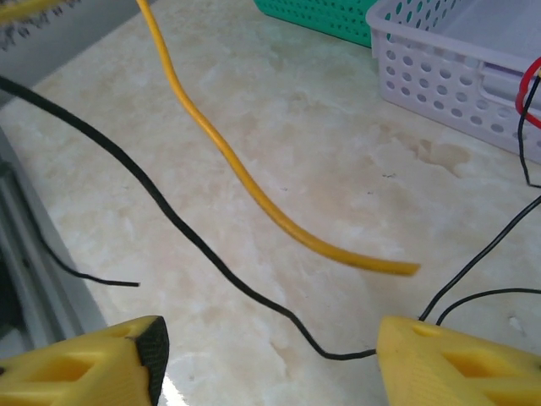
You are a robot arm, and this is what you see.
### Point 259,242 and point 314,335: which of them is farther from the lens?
point 259,242

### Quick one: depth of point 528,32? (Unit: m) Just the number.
0.299

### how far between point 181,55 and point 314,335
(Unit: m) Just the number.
0.381

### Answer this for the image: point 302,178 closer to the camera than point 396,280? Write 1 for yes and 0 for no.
0

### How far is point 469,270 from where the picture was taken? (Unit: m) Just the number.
0.212

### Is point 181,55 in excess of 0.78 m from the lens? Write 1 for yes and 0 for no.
0

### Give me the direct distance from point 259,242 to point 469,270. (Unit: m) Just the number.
0.146

